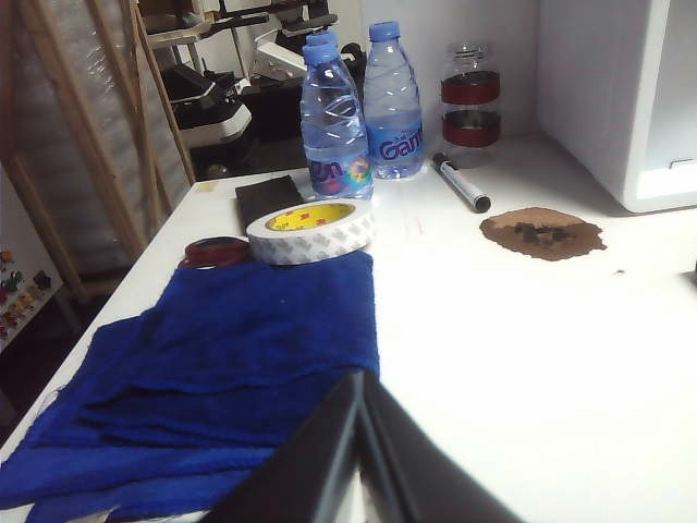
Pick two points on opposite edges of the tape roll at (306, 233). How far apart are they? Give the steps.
Actual size ~ 11.0 cm
Edge pixels: (250, 244), (373, 219)
Apparent size = sqrt((373 - 250)**2 + (244 - 219)**2) = 126 px
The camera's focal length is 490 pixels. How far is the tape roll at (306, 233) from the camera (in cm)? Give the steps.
Depth = focal length * actual size / apparent size = 490 * 11.0 / 126 = 42.8 cm
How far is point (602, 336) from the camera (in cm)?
32.1
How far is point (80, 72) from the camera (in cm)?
168.8
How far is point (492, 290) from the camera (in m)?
0.378
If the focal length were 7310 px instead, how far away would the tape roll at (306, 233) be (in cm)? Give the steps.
Depth = focal length * actual size / apparent size = 7310 * 11.0 / 126 = 638.2 cm
